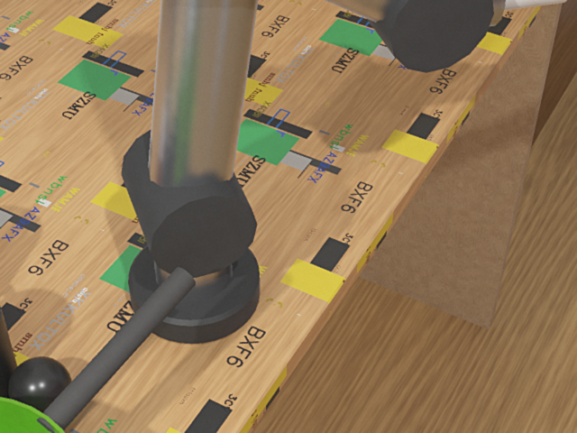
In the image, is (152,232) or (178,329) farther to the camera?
(178,329)

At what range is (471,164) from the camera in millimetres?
1819

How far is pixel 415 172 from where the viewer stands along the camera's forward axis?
1.218 meters

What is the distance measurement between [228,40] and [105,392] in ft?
1.196

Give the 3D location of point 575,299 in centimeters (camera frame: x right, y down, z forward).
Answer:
(56.7, 16.5, 211.7)

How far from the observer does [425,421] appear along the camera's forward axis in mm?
1912

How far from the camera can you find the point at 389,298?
6.948 feet

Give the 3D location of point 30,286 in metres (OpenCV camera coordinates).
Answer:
(-0.263, 0.071, 1.093)

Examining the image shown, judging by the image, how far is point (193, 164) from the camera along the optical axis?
3.001ft

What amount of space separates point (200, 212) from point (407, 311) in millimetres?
1218

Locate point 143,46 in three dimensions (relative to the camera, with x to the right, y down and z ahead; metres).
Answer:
(-0.187, -0.220, 1.387)

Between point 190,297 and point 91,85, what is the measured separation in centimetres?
41.2

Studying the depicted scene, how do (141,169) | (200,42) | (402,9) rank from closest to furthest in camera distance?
(200,42)
(402,9)
(141,169)

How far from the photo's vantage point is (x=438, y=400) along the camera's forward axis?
1.945 m

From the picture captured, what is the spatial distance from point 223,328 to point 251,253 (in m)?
0.090

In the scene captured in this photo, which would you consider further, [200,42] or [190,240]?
[190,240]

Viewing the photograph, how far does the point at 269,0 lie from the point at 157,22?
157 mm

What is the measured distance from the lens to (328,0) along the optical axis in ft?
2.943

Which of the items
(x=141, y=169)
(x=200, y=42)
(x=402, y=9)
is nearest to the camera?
(x=200, y=42)

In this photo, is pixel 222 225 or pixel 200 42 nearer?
pixel 200 42

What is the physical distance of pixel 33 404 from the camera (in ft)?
3.090

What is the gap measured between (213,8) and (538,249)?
153.0cm

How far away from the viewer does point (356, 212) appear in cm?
117.2
